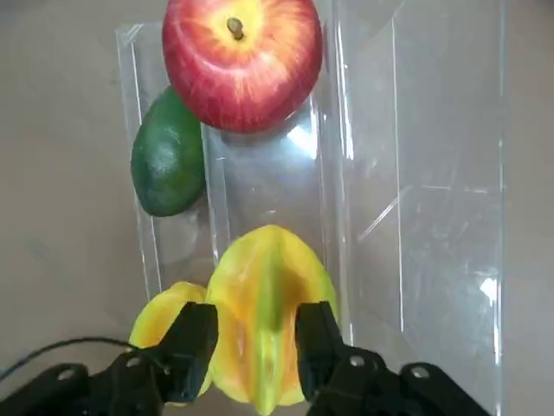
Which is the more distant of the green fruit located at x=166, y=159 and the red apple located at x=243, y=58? The green fruit
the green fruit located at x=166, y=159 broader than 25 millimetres Yes
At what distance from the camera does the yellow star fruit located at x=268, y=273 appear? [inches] 7 inches
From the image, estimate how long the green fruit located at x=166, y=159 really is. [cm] 9 centimetres
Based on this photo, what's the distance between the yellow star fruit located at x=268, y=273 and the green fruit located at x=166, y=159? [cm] 11 centimetres
